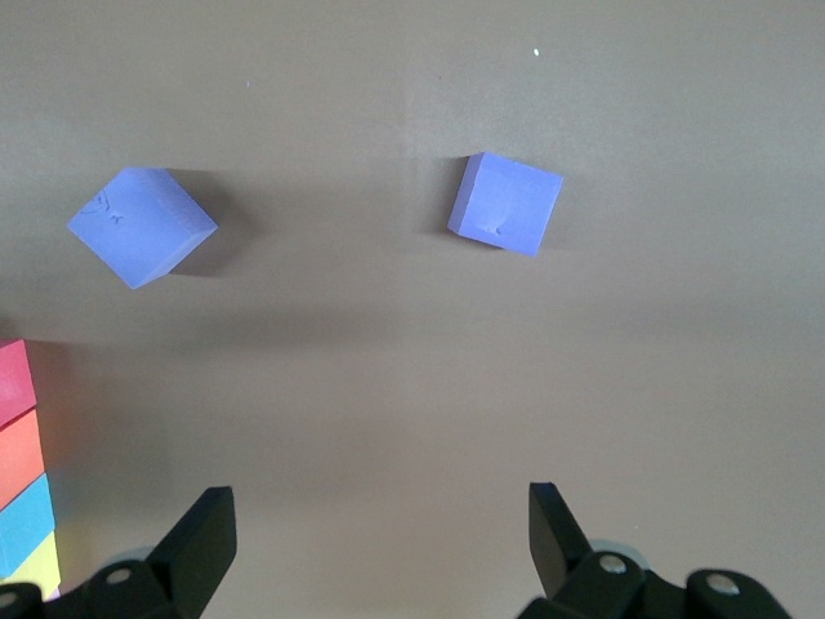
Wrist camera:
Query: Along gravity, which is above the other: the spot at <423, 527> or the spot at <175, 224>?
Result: The spot at <175, 224>.
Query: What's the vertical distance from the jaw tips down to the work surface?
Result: 26.8cm.
